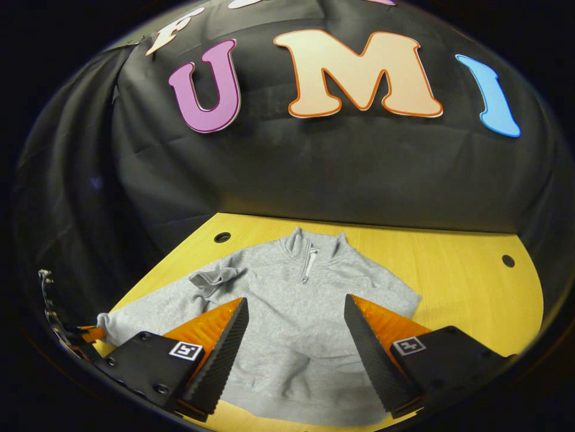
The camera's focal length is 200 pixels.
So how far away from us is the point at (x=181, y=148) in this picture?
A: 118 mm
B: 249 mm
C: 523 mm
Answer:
C
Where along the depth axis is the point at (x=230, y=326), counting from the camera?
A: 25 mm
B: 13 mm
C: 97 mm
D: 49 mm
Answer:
C
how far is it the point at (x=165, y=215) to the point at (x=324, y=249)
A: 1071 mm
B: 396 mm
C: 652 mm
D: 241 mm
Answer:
C
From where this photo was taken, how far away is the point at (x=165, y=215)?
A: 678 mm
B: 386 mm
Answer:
A
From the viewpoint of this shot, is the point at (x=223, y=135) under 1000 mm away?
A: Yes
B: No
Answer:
A
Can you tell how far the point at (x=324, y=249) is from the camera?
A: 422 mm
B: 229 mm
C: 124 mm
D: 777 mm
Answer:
A
